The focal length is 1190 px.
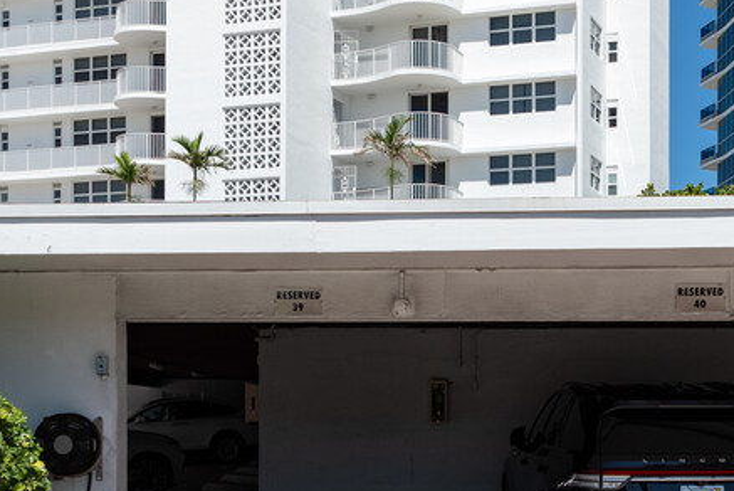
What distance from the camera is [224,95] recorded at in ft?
155

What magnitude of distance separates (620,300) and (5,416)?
4358 millimetres

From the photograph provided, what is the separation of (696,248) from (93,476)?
4.52 metres

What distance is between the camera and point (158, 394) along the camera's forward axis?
21.7 metres

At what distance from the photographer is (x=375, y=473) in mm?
12964

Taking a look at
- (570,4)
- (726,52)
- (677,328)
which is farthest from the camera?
(726,52)

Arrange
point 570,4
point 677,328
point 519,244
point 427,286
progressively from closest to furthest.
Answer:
point 519,244, point 427,286, point 677,328, point 570,4

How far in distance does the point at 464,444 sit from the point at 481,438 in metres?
0.20

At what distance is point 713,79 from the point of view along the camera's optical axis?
231 feet

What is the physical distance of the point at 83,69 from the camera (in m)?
51.6

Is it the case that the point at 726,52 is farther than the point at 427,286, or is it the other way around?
the point at 726,52

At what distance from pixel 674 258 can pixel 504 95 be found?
38.2m

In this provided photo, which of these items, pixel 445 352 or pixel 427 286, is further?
pixel 445 352

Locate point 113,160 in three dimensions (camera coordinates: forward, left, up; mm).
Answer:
(49846, 9925, 3242)

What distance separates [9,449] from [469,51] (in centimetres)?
4033

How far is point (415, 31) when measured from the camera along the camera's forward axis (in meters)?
47.0

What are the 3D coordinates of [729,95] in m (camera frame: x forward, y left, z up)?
(67.38, -20.86, 8.69)

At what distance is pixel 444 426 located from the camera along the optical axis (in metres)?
12.9

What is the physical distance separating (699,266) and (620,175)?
4116 cm

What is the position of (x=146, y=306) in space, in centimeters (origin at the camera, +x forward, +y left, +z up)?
(902, 159, -47)

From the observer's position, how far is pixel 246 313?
9136 mm

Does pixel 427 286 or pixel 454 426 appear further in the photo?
pixel 454 426

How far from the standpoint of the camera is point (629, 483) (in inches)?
307
